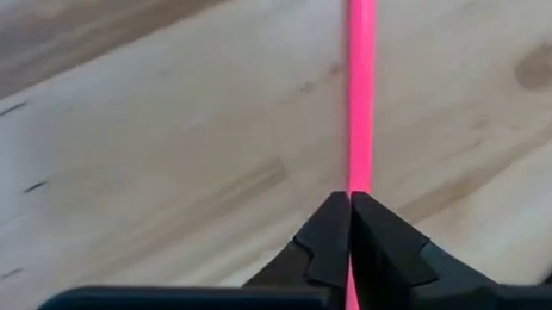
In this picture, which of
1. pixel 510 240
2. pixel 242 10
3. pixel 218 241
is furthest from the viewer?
pixel 510 240

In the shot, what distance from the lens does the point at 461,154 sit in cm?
14.0

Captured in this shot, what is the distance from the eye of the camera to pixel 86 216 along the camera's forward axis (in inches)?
4.77

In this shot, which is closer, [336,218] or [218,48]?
[336,218]

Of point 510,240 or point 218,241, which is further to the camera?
point 510,240

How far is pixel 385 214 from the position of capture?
0.088m

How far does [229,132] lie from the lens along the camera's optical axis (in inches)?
4.77

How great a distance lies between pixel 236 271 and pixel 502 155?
11.1 cm

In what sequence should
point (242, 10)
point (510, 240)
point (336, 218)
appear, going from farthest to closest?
1. point (510, 240)
2. point (242, 10)
3. point (336, 218)

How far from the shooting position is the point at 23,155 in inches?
4.44

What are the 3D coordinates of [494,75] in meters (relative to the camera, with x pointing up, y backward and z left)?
(0.029, -0.133, -0.080)

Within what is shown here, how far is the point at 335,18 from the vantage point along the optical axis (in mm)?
117

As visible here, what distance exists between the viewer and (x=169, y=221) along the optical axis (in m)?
0.126

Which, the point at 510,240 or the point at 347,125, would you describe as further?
the point at 510,240

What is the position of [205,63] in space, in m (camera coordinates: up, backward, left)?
(0.026, -0.114, 0.020)

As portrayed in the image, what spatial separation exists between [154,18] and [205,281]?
0.085 meters

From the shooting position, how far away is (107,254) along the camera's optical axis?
126 millimetres

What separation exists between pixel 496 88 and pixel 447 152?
30 millimetres

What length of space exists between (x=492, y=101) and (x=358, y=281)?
9.1 centimetres

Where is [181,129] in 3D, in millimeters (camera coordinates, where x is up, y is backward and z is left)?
(8, -118, 28)

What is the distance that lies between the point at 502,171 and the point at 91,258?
0.495 feet

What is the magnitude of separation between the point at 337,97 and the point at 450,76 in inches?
1.67

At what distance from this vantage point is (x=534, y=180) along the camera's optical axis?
0.151 metres
